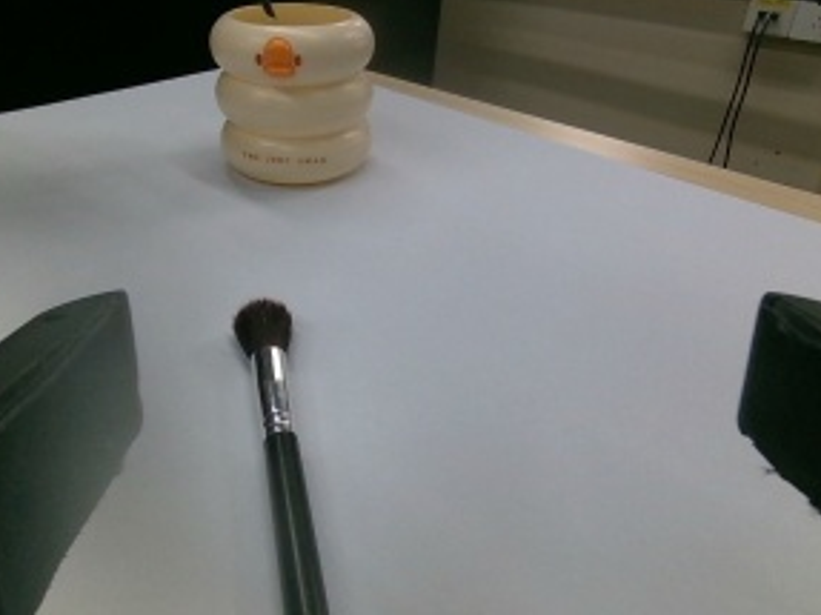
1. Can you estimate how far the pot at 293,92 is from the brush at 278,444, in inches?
It's about 9.1 inches.
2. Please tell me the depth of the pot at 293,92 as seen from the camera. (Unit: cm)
Around 36.7 centimetres.
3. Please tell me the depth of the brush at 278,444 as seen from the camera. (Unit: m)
Somewhere near 0.205 metres.
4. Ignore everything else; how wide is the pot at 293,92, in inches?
Approximately 3.8 inches.
